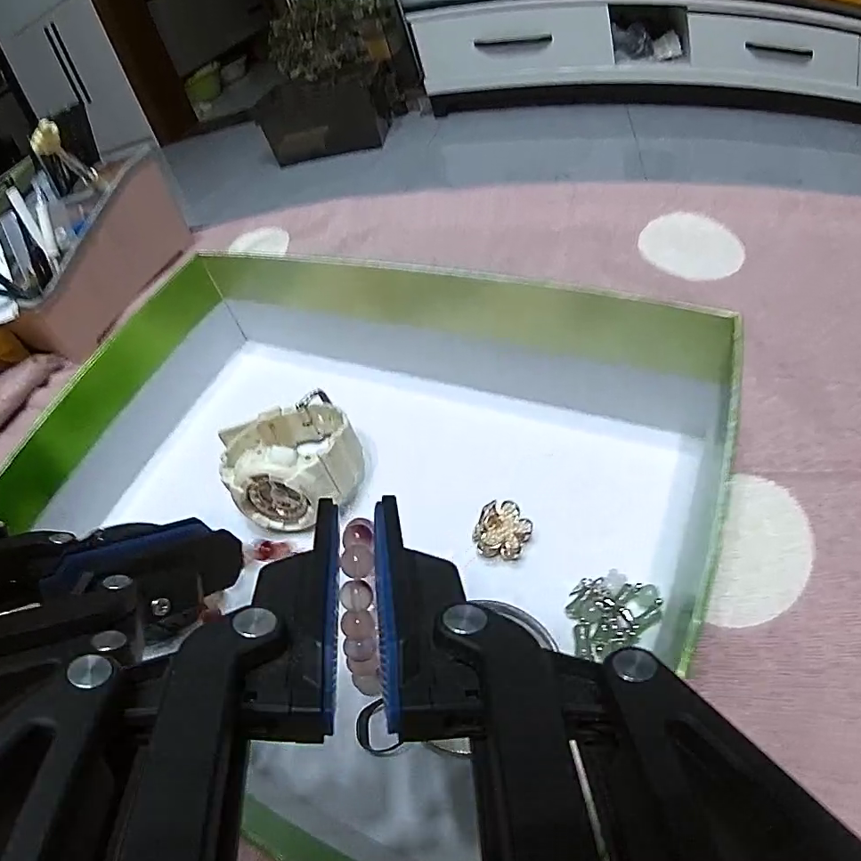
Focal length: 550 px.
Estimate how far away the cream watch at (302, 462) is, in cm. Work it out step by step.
Actual span ≈ 5.9 cm
Edge pixels: (231, 493), (358, 439)
Span in pixels = √((358 − 231)² + (493 − 439)²) = 138 px
Depth = focal length × actual span ÷ span in pixels = 550 × 5.9 ÷ 138 = 23.5 cm
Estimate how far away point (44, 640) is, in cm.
8.3
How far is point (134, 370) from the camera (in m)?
0.278
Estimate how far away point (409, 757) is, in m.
0.157
